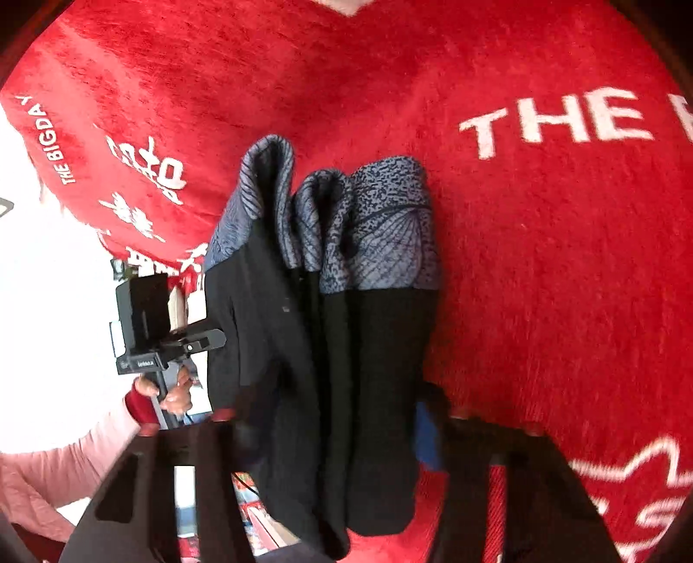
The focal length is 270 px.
The pants at [338, 368] have a depth from the camera of 3.7 inches.
From the viewpoint of this photo, the point at [530, 236] is 3.2 inches away.
Between the blanket at [563, 259] and the point at [488, 268], the one more in the foreground is the blanket at [563, 259].
As far as I can tell, the point at [533, 336] is 3.1 inches from the camera.
Relative to the camera, the point at [328, 98] is deeper than the point at [537, 154] by 2.7 inches.
In the real scene, the blanket at [563, 259] and the pants at [338, 368] are separated by 3.6 inches, point to point.
The distance between the lens and the point at [334, 243] is 3.8 inches.
